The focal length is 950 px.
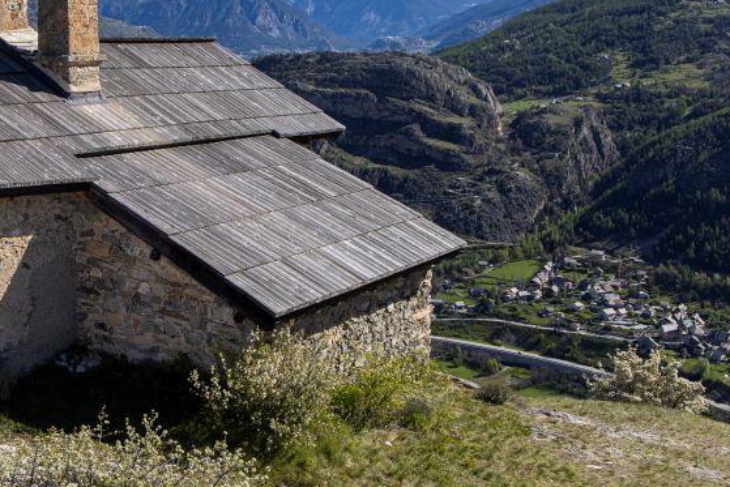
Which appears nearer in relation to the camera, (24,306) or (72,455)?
(72,455)

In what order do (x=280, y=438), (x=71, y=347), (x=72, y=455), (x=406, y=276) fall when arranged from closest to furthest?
1. (x=72, y=455)
2. (x=280, y=438)
3. (x=71, y=347)
4. (x=406, y=276)

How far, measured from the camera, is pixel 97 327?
12114 mm

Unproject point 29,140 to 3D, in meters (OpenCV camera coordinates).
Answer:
(-4.40, -1.35, 11.95)

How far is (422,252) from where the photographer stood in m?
14.6

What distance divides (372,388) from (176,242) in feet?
9.92

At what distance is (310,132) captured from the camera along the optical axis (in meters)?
17.9

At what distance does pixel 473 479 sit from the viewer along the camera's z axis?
10.9 m

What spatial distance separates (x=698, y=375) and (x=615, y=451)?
73.9 m

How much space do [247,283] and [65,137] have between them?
368 centimetres

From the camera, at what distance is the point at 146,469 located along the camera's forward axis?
24.6ft

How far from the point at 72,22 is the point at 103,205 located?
3449 millimetres

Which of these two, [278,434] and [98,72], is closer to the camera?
[278,434]

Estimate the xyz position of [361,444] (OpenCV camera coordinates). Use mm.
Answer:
(-83, 2286, 11178)

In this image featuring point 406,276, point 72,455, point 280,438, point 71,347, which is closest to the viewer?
point 72,455

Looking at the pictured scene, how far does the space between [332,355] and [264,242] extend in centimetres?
173

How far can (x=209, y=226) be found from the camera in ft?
38.9

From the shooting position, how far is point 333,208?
14654 mm

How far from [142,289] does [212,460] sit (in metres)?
4.02

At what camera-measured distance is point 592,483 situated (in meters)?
11.4

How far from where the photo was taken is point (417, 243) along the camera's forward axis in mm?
14918

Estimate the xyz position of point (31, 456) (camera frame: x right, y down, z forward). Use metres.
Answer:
(-2.92, 1.88, 8.12)

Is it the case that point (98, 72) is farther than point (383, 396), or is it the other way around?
point (98, 72)
